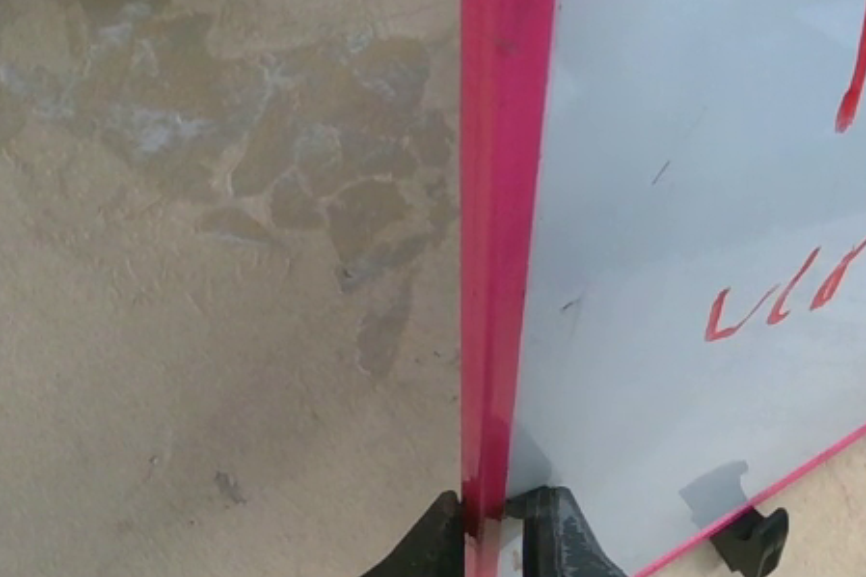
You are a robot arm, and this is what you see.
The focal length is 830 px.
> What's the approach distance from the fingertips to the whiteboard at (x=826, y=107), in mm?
Around 13 mm forward.
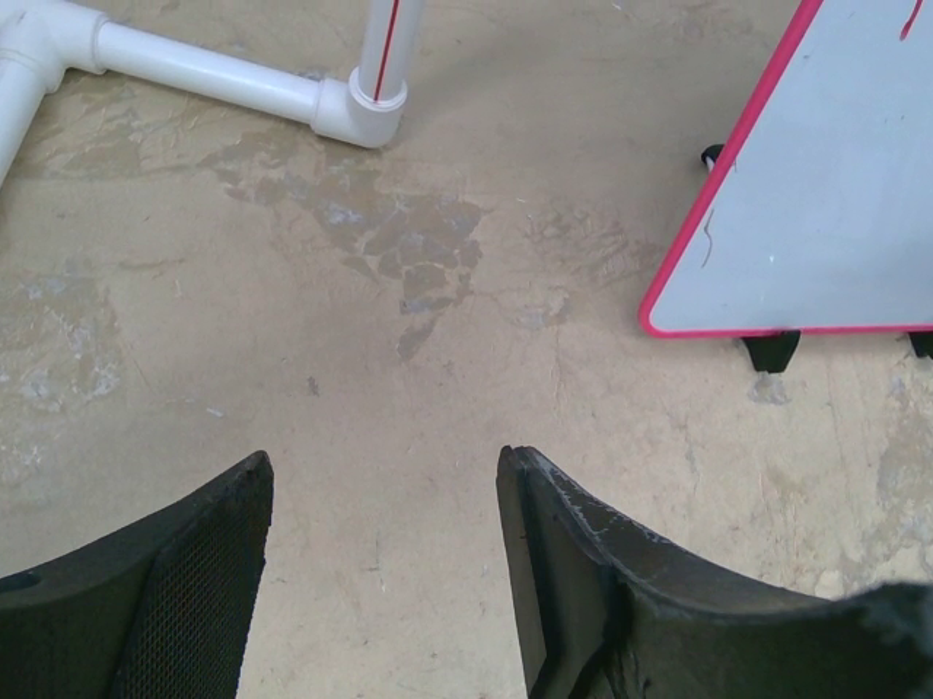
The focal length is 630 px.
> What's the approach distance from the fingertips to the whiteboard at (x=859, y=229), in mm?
Around 203 mm forward.
